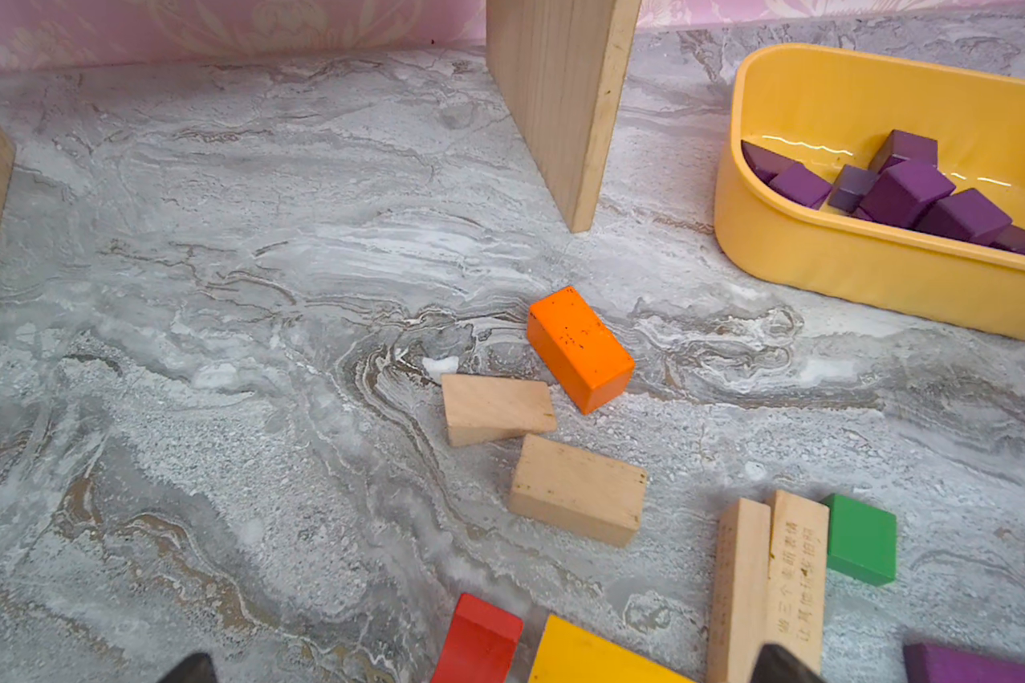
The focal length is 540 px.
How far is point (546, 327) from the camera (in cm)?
29.5
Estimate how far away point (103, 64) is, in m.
0.493
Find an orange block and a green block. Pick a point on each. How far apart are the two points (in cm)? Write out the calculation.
Orange block: pixel (570, 337), depth ≈ 29.1 cm
Green block: pixel (864, 530), depth ≈ 25.4 cm
Difference in the image plane ≈ 15.9 cm
Depth difference = 29.1 - 25.4 = 3.7 cm
Total distance = √(difference in the image plane² + depth difference²) = √(15.9² + 3.7²) = 16.3 cm
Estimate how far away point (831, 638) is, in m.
0.245
